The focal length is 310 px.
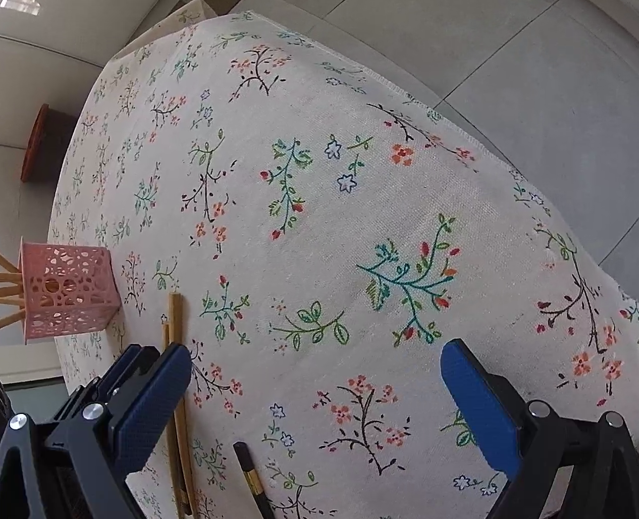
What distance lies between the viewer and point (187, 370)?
10.3 centimetres

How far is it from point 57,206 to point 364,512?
1.854 ft

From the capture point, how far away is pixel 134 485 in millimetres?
274

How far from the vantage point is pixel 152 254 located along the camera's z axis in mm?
220

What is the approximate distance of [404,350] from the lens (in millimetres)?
127

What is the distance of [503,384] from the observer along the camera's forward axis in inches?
3.09

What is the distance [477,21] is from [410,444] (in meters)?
0.527

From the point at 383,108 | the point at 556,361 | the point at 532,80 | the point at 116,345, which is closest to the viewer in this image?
the point at 556,361

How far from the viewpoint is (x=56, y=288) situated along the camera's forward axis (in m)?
0.198

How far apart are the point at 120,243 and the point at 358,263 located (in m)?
0.235

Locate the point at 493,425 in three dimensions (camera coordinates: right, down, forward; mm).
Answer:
(49, 47, 69)

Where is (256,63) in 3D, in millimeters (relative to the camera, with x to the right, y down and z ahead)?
(-41, -129, 172)

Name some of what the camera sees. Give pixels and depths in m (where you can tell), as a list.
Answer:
- holder [69,293]: 0.209 m
- red-brown tub [45,142]
- black chopstick [259,490]: 0.163 m
- cloth-covered table [389,186]: 0.131 m

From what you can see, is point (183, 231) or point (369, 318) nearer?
point (369, 318)

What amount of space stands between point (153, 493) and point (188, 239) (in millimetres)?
309

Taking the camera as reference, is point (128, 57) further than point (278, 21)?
No

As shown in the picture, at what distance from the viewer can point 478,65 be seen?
33.0 cm

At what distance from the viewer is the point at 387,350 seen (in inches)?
5.15
